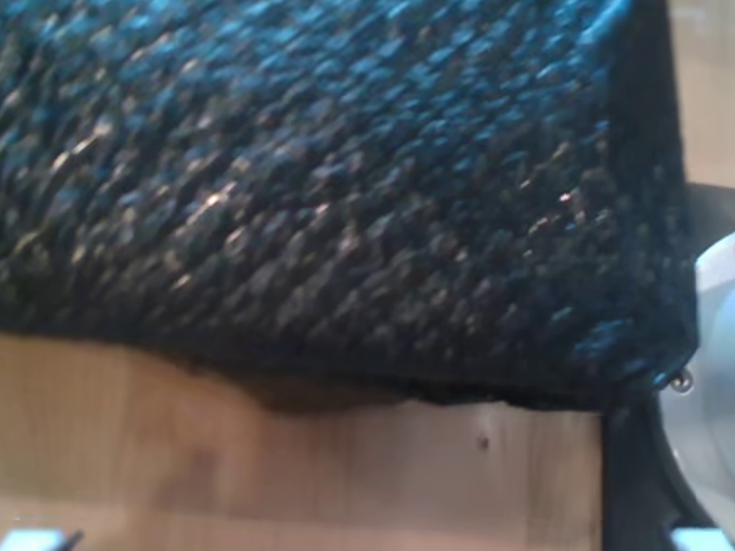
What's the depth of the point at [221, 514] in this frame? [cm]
29.4 cm, roughly.
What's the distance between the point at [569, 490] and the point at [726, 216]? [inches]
4.5 in or so.
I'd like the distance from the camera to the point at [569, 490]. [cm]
Estimated at 31.9 cm.
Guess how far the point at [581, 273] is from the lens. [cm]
I'd say 23.0 cm.
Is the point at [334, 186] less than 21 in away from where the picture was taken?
yes
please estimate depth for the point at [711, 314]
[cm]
32.5 cm from the camera.
